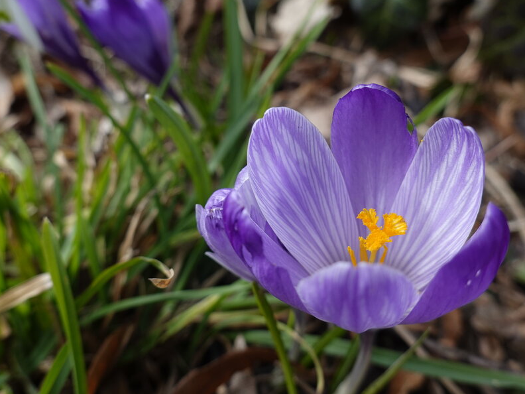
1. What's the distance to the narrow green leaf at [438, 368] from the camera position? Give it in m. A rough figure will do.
About 0.17 m.
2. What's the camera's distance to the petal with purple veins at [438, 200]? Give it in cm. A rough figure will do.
About 14 cm.
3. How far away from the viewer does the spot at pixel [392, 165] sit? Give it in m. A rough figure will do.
About 0.15 m.
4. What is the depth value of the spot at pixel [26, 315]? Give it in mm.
About 188 mm.
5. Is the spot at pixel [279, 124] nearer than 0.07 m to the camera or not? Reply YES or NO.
NO.
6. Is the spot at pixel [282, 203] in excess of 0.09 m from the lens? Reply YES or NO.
YES.
